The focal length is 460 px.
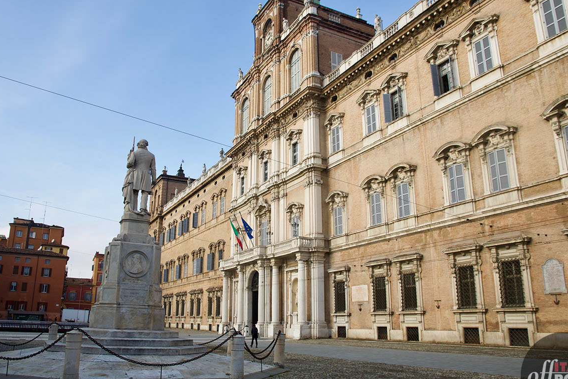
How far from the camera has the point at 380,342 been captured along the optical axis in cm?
2027

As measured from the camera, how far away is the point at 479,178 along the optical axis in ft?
59.4

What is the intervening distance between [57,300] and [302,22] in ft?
152

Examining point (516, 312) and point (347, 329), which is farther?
point (347, 329)

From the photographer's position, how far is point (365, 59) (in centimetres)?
2483

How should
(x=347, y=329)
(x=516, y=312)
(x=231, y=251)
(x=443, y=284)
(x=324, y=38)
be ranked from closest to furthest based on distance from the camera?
1. (x=516, y=312)
2. (x=443, y=284)
3. (x=347, y=329)
4. (x=324, y=38)
5. (x=231, y=251)

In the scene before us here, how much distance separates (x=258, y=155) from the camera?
3380cm

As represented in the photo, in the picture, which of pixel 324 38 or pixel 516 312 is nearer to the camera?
pixel 516 312

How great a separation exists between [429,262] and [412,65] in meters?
9.37

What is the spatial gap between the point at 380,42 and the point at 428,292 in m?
12.9

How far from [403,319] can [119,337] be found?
43.3ft

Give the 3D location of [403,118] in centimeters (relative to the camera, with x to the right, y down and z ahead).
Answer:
(568, -338, 2224)

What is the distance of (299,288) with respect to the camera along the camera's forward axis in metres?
25.5

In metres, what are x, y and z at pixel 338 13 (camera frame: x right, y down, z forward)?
(3.69, -11.89, 31.52)

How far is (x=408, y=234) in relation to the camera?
68.5ft

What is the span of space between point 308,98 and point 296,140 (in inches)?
109

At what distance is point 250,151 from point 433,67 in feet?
55.3

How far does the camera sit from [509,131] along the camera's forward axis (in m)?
17.1

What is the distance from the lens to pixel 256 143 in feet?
112

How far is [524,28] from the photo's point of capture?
17.4 m

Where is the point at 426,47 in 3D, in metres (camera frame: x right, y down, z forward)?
(6.58, -6.60, 21.77)

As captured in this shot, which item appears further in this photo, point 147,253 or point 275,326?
point 275,326

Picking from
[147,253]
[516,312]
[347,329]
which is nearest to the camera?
[147,253]
